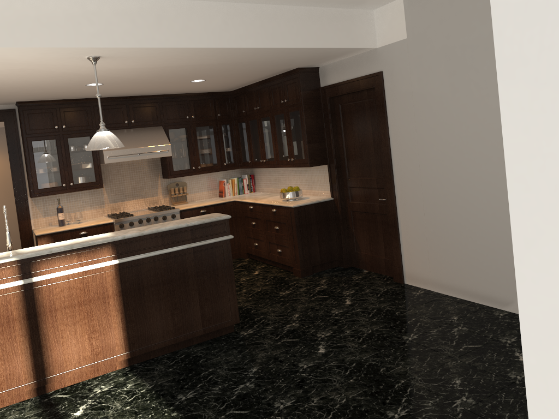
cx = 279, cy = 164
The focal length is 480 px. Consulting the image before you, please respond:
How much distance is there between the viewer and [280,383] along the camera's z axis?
342 centimetres

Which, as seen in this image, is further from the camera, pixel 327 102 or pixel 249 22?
pixel 327 102

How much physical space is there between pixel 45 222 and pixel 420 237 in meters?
4.93

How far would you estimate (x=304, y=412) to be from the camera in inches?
119

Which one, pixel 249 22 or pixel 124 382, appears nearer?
pixel 124 382

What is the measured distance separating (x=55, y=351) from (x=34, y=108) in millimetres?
3714

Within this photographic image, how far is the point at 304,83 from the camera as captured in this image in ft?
19.9

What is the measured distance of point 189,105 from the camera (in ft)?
24.1

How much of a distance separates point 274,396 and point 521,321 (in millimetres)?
3080

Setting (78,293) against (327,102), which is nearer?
(78,293)

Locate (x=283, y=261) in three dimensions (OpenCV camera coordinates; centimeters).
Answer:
(5, 127, 632)

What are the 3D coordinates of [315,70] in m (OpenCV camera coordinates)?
(0.46, -1.20, 6.15)

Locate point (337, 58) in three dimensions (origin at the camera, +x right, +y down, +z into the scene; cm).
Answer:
(67, -123, 560)

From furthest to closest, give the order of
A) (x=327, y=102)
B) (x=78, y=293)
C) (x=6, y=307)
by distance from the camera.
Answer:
1. (x=327, y=102)
2. (x=78, y=293)
3. (x=6, y=307)

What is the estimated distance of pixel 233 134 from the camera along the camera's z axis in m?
7.73

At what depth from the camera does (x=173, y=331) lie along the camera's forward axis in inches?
162

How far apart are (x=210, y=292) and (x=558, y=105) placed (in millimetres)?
4108

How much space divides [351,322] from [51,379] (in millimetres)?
2498

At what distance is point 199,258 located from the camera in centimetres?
424

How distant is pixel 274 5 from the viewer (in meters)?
4.57

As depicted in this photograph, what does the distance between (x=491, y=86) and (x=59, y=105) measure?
529 cm

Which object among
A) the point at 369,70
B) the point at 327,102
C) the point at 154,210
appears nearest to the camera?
the point at 369,70

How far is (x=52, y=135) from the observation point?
6.39 metres
